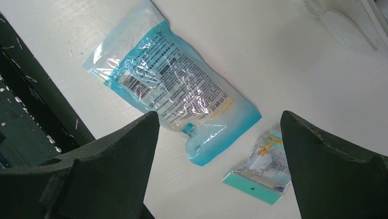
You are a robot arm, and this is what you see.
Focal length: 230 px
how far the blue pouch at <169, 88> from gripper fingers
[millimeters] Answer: The fingertips are 103 millimetres from the blue pouch at <169, 88>.
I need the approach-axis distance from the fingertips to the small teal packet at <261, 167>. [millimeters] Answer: About 15 millimetres, forward only.
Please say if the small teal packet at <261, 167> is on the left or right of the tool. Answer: For the small teal packet at <261, 167>, it's right.
